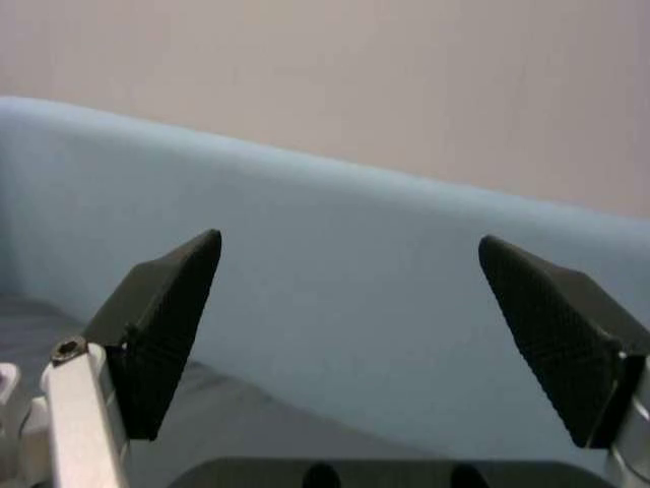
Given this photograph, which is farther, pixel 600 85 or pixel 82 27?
pixel 82 27

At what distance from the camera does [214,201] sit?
67.5 cm

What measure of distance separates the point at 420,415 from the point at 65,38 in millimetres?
1074

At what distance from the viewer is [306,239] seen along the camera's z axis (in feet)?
2.096

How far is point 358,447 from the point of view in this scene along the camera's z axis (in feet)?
1.986

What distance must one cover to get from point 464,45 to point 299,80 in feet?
1.099

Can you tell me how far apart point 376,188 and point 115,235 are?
589mm

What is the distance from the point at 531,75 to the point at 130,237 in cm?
86.4

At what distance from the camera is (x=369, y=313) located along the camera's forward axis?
62.7cm

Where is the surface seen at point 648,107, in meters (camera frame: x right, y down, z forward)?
(0.579, -0.184, 0.580)

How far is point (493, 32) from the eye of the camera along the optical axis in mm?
618

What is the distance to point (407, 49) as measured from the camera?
65.2 cm

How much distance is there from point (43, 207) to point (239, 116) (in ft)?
1.663

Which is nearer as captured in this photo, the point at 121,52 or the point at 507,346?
the point at 507,346

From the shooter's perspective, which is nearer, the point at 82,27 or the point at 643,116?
the point at 643,116

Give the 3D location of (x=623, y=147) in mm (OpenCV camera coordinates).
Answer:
(551, -134, 596)

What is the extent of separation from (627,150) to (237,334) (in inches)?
31.28

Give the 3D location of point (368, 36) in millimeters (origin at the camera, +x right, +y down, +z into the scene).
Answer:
(94, -318, 664)

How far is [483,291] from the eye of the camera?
1.905 feet

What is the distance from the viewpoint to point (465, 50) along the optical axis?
63.1 centimetres

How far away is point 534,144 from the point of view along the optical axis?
629 mm
